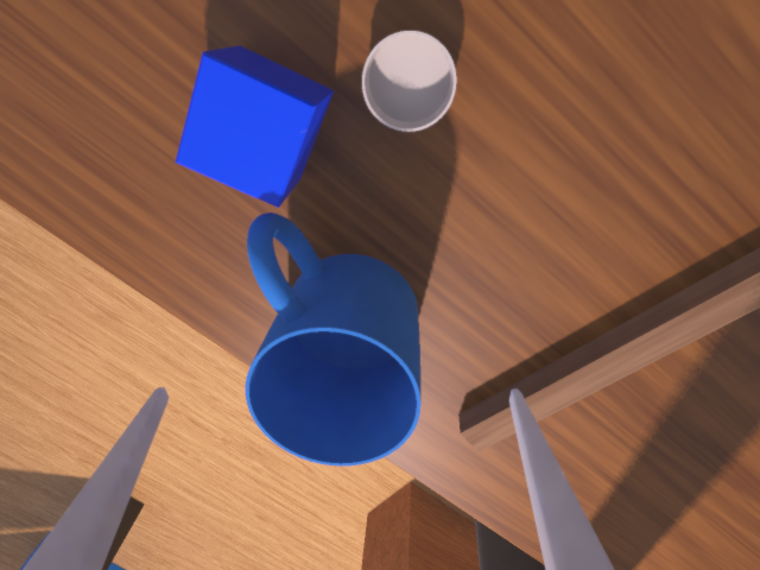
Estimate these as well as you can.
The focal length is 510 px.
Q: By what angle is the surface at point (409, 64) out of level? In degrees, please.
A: approximately 0 deg
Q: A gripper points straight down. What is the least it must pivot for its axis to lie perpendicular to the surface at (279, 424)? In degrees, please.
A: approximately 90 deg
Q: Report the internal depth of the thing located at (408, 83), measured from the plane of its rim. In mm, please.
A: approximately 12 mm
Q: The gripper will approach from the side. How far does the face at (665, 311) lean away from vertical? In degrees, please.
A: approximately 0 deg
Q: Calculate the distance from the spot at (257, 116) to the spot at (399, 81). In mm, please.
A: approximately 62 mm
